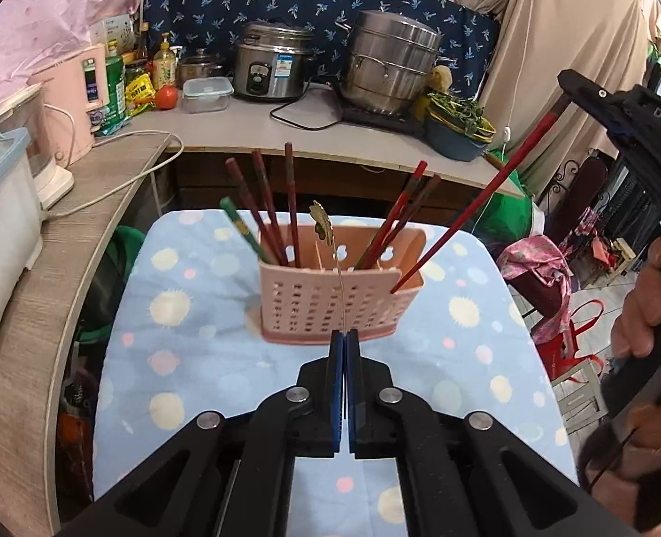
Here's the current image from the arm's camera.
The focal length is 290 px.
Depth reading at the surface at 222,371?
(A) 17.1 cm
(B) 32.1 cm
B
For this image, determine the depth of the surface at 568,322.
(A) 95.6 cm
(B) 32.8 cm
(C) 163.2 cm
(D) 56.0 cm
A
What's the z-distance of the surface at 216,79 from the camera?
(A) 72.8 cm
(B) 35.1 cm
A
